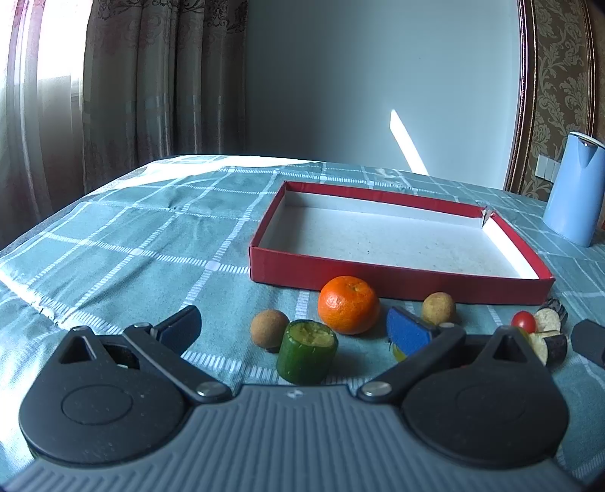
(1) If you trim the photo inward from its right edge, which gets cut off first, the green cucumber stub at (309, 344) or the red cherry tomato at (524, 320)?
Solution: the red cherry tomato
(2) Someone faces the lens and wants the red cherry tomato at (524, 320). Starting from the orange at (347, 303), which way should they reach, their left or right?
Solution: left
